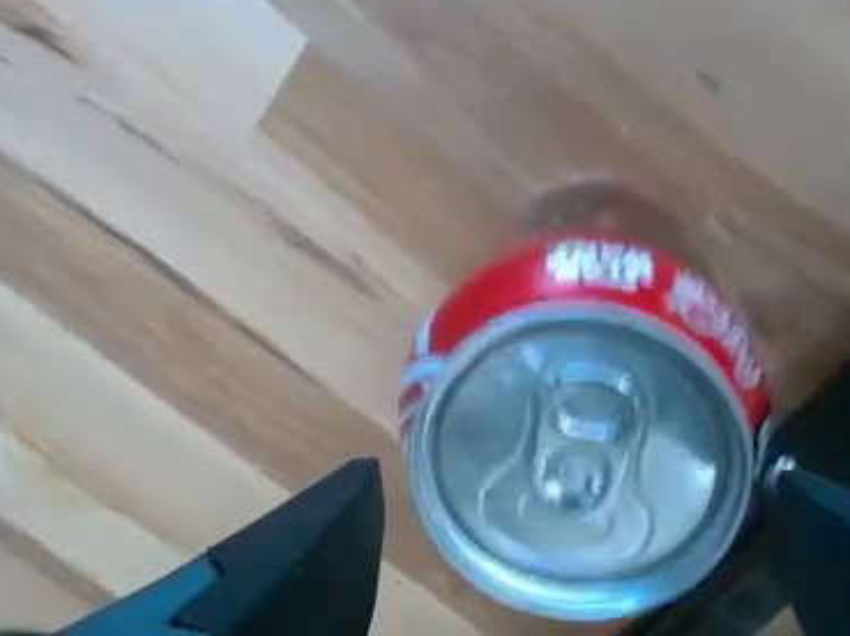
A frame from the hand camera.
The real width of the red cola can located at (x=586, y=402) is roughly 0.06 meters.
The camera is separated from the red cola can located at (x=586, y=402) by 0.11 meters.
